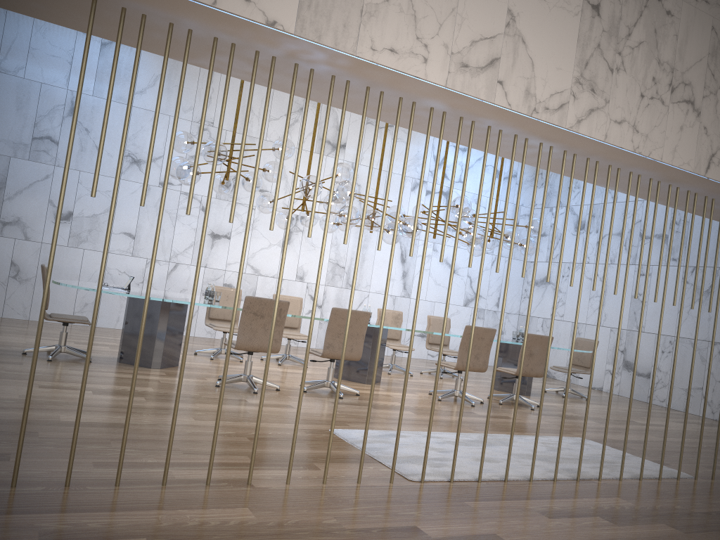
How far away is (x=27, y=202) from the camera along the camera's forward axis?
9.82 meters

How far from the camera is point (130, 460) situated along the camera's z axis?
12.2 ft

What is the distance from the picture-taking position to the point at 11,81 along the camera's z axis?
31.7 feet

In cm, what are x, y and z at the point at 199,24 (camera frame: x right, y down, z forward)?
(-87, -134, 339)

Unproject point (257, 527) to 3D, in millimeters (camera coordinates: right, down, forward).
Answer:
(-490, 1233, 2984)

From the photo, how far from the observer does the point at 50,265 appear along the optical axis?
3.08 metres

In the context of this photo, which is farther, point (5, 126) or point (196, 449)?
point (5, 126)

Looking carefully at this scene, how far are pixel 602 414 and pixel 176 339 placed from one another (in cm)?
591

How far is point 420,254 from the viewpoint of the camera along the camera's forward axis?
43.3ft

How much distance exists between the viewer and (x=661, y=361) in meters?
11.1

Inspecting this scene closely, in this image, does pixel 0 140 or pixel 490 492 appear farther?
pixel 0 140

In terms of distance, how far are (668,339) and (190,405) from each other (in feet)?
29.3

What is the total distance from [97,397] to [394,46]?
147 inches

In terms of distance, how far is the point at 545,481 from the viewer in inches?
182

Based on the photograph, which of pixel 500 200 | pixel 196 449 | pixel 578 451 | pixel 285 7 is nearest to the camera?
pixel 285 7

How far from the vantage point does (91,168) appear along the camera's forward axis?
10.2m

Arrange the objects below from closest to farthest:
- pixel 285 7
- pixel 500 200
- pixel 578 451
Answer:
pixel 285 7, pixel 578 451, pixel 500 200

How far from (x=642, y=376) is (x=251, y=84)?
10228 mm

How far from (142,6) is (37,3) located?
67 cm

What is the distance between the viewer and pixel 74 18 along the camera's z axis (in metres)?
3.57

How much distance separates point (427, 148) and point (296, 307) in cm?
591

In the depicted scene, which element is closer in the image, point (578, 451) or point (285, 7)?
point (285, 7)

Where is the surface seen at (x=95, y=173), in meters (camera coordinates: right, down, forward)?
(-1.34, -0.49, 3.16)
